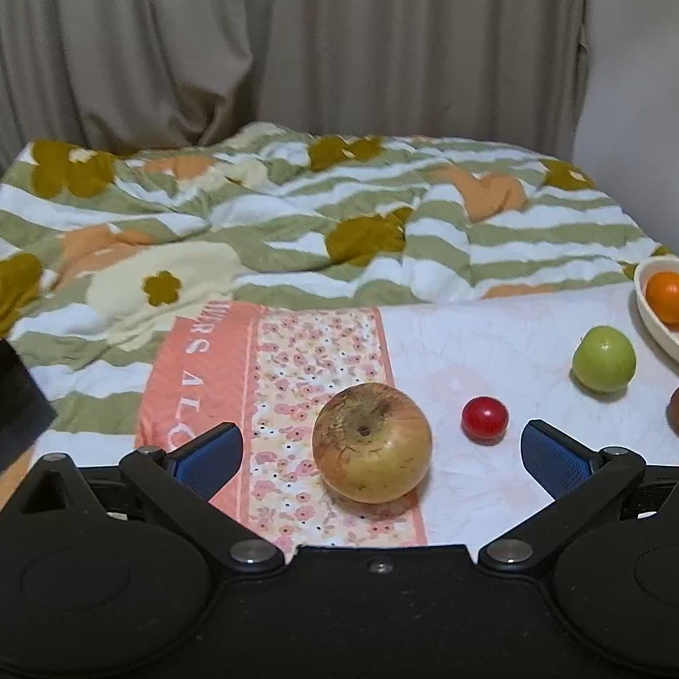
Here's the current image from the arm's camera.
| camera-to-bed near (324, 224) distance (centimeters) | 85 |
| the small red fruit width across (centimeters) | 3 |
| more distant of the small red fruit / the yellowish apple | small red fruit |
